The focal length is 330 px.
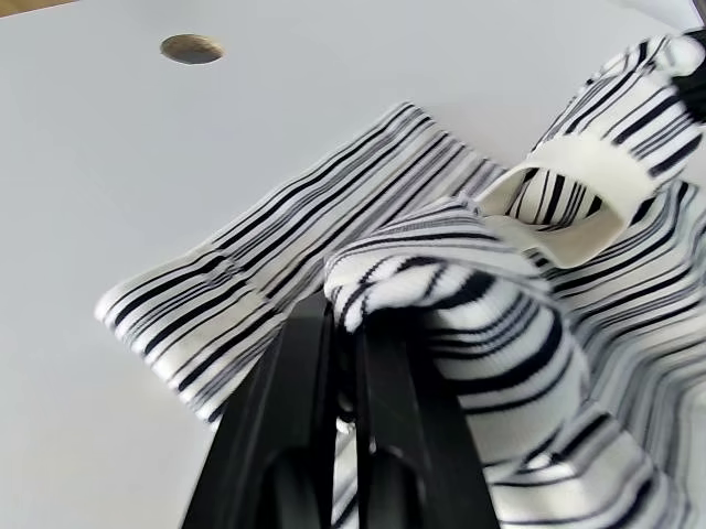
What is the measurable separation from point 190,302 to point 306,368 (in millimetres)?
123

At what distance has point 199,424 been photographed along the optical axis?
13.8 cm

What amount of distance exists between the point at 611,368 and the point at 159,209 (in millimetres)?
266

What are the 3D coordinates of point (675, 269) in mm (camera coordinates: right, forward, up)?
(191, 199, 9)

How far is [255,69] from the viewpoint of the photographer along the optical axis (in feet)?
0.946

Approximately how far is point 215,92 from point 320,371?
281 millimetres

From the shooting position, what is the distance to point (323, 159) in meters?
0.240

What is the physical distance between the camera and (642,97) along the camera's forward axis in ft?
0.463

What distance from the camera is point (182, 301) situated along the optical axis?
16.1 centimetres

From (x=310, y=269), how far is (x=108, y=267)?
0.327 ft

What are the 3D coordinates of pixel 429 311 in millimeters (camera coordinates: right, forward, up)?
(14, 65, -5)

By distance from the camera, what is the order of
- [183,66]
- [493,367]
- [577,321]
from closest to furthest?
1. [493,367]
2. [577,321]
3. [183,66]

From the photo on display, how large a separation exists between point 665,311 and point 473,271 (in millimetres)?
203

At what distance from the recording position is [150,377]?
14.4cm

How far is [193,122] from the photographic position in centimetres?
23.8

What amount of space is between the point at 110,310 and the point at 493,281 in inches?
6.50

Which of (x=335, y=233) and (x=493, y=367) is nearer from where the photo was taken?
(x=493, y=367)

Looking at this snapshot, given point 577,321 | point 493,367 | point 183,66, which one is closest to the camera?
point 493,367

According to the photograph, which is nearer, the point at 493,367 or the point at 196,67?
the point at 493,367

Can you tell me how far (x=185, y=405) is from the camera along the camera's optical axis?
0.140 meters

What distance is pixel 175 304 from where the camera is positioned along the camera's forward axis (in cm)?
15.9

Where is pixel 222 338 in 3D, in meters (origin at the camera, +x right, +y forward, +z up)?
(-0.062, 0.154, -0.025)

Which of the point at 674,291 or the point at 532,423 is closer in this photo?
the point at 532,423
